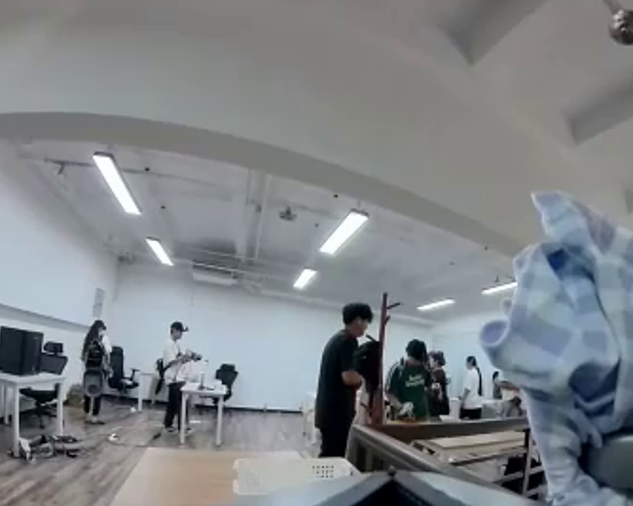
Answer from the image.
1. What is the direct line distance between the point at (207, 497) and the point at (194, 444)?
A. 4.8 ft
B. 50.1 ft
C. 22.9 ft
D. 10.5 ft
D
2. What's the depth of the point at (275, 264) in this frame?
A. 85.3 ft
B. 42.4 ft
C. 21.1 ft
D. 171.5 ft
C
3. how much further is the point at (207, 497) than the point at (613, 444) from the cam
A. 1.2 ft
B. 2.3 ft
B
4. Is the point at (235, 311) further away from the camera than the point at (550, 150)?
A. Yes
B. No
A
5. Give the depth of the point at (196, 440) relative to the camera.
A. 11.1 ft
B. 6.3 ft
A
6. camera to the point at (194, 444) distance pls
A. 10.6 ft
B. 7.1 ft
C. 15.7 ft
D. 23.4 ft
A
